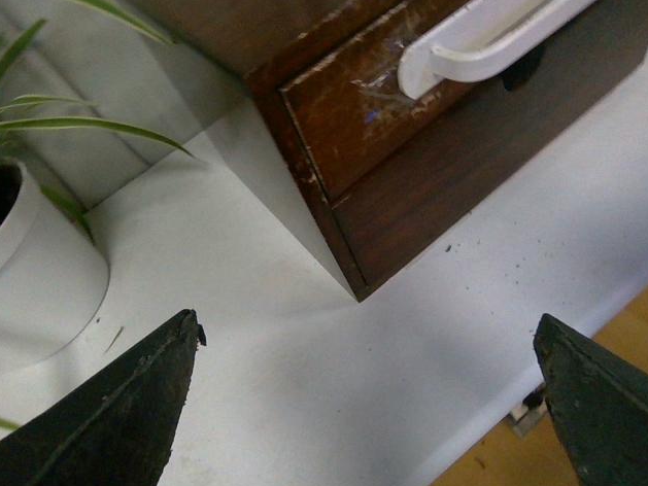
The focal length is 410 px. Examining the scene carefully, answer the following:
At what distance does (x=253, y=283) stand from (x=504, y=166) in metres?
0.237

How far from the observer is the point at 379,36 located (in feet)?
0.638

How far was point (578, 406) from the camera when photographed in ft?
0.274

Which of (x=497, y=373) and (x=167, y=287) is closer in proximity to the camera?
(x=497, y=373)

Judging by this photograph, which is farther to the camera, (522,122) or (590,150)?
(590,150)

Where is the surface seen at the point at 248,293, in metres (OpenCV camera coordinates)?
(-0.068, 0.046, 0.373)

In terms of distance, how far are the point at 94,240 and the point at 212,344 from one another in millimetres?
249

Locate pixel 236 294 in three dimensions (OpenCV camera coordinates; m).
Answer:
(-0.080, 0.048, 0.377)

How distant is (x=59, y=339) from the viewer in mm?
394

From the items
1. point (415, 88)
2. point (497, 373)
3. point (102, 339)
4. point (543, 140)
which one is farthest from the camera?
point (102, 339)

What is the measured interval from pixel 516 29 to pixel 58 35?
0.419 m

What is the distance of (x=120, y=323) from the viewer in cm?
40.2

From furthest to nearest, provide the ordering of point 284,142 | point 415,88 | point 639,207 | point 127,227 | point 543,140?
1. point 127,227
2. point 543,140
3. point 639,207
4. point 415,88
5. point 284,142

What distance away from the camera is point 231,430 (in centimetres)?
30.1

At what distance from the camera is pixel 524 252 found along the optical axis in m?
0.312

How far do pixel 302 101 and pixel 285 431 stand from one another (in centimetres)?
22.3

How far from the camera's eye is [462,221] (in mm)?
345

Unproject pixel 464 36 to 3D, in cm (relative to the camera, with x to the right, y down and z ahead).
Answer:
(7.3, -10.8, 21.5)

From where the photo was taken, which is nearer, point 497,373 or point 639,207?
point 497,373

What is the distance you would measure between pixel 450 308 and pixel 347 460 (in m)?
0.129

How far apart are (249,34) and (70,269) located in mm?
312

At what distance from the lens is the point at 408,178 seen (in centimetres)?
26.4

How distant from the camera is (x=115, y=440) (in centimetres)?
6.7
